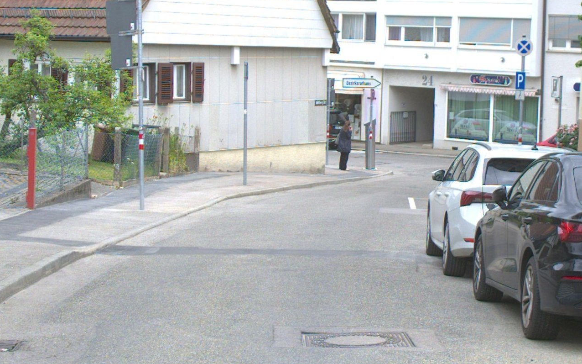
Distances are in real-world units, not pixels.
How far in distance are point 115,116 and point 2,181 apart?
681cm

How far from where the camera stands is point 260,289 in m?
14.9

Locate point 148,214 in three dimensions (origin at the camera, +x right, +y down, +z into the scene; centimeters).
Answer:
(-235, 54, 2573)

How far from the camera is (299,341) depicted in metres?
11.5

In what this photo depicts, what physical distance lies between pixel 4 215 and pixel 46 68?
18.3 m

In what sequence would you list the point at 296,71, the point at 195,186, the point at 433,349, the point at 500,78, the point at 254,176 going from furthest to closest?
the point at 500,78 → the point at 296,71 → the point at 254,176 → the point at 195,186 → the point at 433,349

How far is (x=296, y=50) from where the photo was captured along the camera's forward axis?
4497 cm

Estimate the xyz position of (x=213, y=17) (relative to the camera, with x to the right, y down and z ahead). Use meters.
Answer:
(-2.06, -4.34, 41.40)

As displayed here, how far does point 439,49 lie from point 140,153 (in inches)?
1394

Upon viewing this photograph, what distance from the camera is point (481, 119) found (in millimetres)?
75506

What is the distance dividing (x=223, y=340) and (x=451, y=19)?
2209 inches

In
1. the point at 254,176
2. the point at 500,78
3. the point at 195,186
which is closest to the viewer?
the point at 195,186

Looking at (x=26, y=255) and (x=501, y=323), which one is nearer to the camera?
(x=501, y=323)

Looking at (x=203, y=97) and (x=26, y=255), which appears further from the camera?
(x=203, y=97)

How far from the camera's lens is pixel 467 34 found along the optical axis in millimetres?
65954

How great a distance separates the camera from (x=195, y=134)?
41368 millimetres

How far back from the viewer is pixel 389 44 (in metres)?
68.9

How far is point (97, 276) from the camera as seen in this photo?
16397 mm

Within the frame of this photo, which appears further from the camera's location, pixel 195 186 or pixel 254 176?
pixel 254 176

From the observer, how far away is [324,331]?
11932 mm

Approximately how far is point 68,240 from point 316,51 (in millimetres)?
26362

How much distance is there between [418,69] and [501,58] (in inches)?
185

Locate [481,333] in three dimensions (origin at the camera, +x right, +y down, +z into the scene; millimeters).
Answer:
(1476, 1162, 12196)
